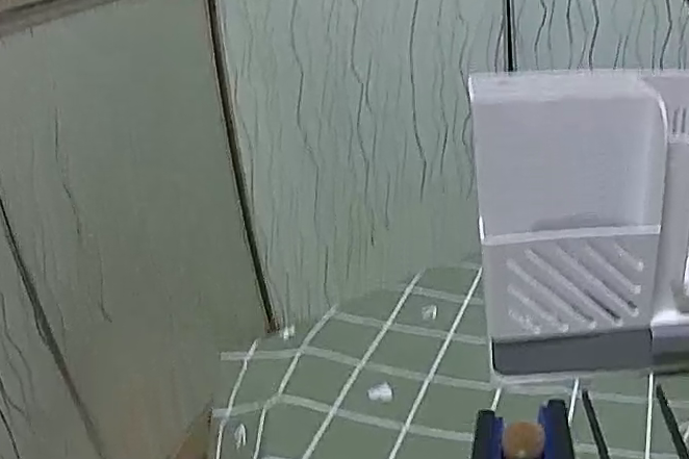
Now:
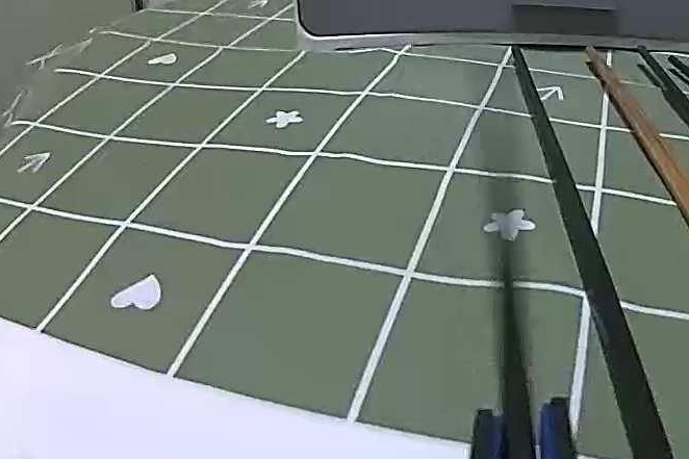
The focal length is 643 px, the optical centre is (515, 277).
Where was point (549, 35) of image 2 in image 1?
[677, 364]
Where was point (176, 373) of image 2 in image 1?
out of view
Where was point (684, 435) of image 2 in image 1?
out of view
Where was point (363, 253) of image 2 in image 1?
out of view
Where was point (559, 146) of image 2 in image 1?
out of view
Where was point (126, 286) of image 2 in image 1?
out of view
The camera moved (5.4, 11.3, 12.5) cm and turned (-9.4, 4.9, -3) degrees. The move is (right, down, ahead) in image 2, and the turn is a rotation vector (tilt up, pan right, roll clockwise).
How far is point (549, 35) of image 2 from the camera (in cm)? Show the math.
Same point in image 1: (677, 364)
Lens distortion: too large to triangulate
Depth by eye ~ 30.1 cm
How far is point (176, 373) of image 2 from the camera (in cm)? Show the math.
Same point in image 1: out of view, so can't triangulate
Depth by eye ~ 13.6 cm
